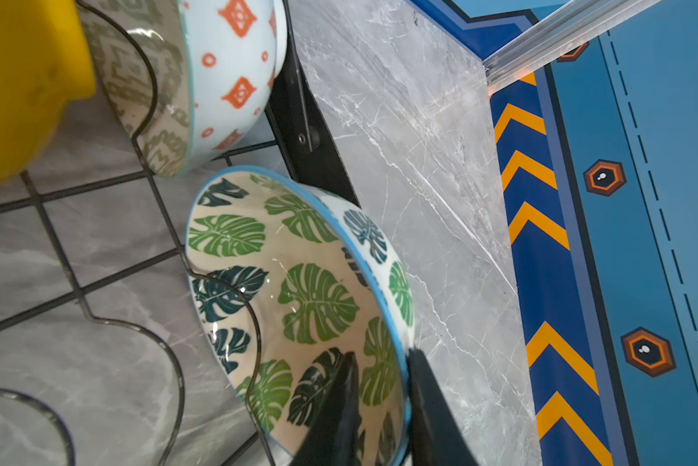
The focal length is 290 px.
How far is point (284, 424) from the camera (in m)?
0.138
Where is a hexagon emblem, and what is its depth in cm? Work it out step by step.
Position in the image: (648, 353)
Opposite edges: (639, 369), (658, 335)
Size in the image = √((658 - 639)² + (369 - 335)²) = 39 px
Physical size ≈ 4.2 cm
Distance from the camera = focal length × physical size / size in the image = 290 × 4.2 / 39 = 31.2 cm
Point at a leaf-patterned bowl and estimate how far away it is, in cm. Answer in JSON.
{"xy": [276, 237], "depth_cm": 15.4}
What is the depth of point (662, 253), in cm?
33.3
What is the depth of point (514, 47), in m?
0.474
